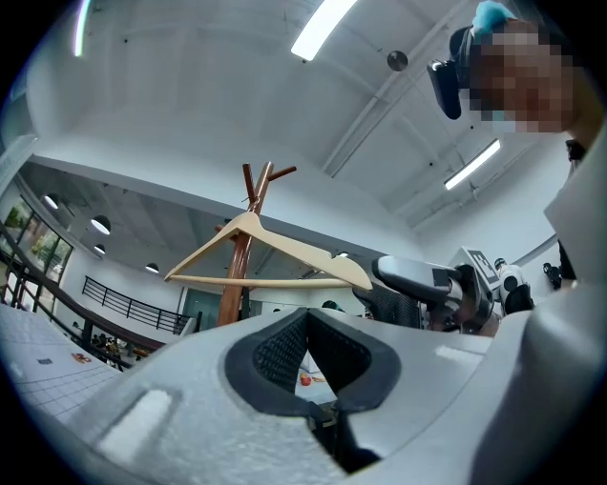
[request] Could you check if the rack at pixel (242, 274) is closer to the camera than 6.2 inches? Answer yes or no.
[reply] no
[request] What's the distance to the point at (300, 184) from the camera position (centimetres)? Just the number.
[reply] 177.8
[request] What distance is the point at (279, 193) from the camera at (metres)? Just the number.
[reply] 1.521
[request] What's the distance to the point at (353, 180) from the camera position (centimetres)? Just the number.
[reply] 234.2
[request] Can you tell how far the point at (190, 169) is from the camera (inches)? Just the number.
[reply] 44.3
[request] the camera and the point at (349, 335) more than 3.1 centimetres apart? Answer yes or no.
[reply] yes
